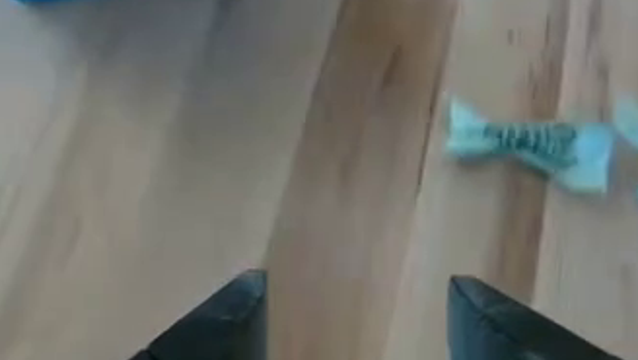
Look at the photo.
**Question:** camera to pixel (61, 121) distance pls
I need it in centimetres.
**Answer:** In camera coordinates, pixel (61, 121) has a depth of 21.1 centimetres.

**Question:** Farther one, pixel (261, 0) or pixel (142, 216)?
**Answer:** Comparing pixel (261, 0) with pixel (142, 216), the object at greater depth is pixel (261, 0).

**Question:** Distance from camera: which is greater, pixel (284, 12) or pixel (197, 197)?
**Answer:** Of pixel (284, 12) and pixel (197, 197), the more distant from the viewpoint is pixel (284, 12).

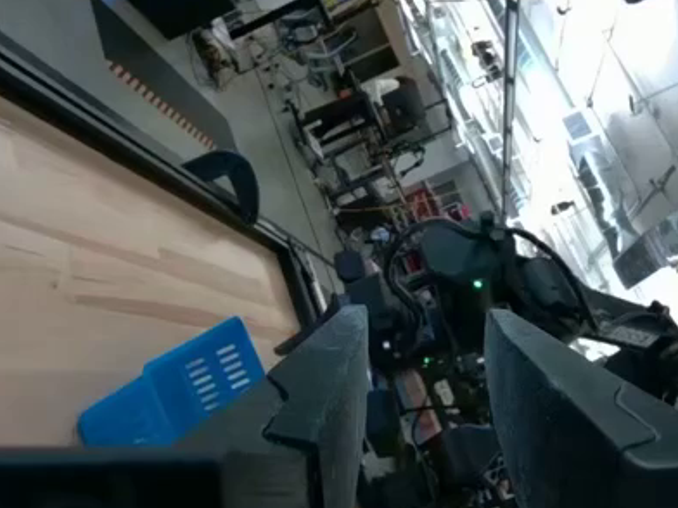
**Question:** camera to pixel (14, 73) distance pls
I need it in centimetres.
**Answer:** In camera coordinates, pixel (14, 73) has a depth of 37.9 centimetres.

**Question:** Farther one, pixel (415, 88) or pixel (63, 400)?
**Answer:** Comparing pixel (415, 88) with pixel (63, 400), the object at greater depth is pixel (415, 88).

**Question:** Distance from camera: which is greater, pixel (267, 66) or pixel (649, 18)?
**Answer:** Of pixel (267, 66) and pixel (649, 18), the more distant from the viewpoint is pixel (267, 66).

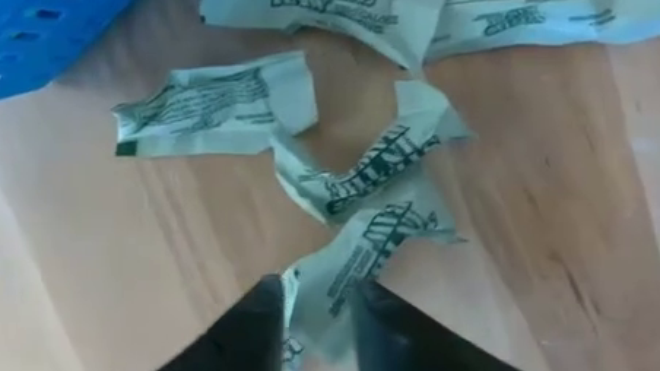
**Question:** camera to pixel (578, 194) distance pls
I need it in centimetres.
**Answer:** In camera coordinates, pixel (578, 194) has a depth of 13.5 centimetres.

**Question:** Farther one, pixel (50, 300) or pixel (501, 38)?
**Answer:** Comparing pixel (50, 300) with pixel (501, 38), the object at greater depth is pixel (50, 300).

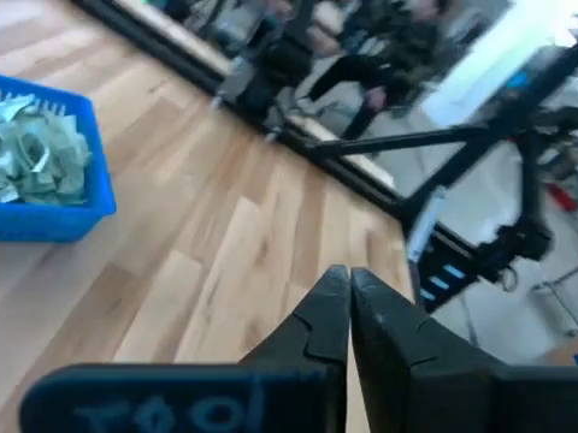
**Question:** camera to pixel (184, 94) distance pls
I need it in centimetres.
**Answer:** In camera coordinates, pixel (184, 94) has a depth of 62.7 centimetres.

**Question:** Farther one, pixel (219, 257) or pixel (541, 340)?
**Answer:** Comparing pixel (219, 257) with pixel (541, 340), the object at greater depth is pixel (541, 340).

